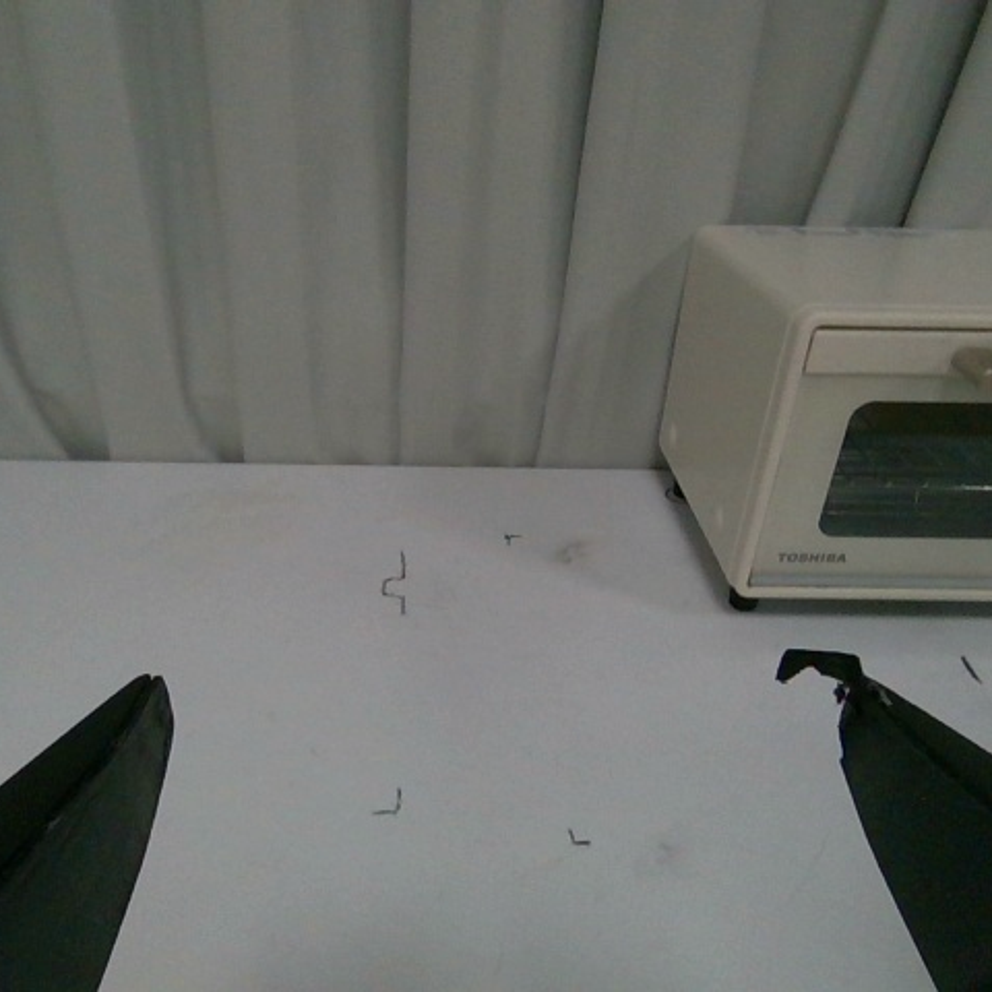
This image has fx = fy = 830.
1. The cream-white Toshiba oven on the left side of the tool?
no
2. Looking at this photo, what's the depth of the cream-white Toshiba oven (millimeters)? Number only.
453
